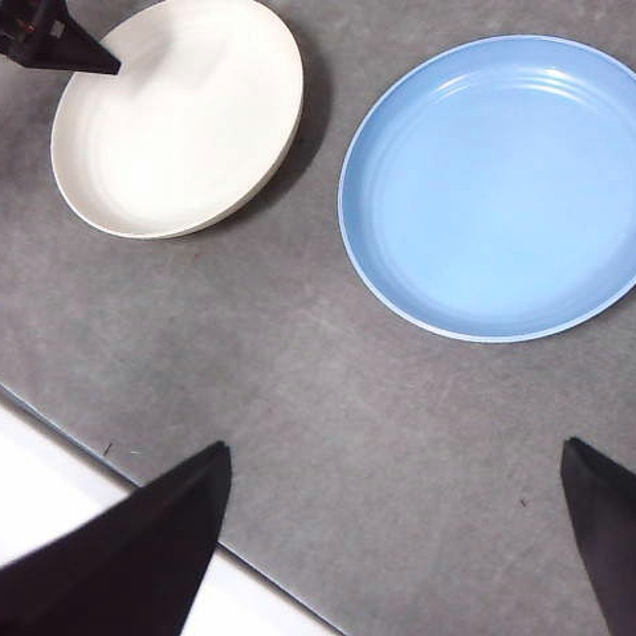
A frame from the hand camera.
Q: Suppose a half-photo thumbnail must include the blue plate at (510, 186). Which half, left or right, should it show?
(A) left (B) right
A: (B) right
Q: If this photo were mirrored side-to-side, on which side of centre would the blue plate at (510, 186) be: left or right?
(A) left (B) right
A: (A) left
